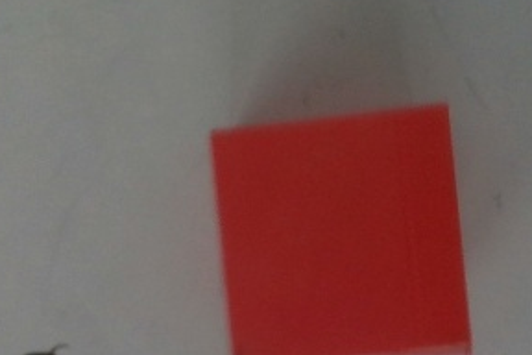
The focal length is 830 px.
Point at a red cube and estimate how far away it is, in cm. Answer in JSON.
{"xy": [335, 187], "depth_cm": 17.8}
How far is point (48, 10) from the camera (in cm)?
22.2
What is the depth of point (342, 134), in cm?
17.8
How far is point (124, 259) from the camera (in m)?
0.22
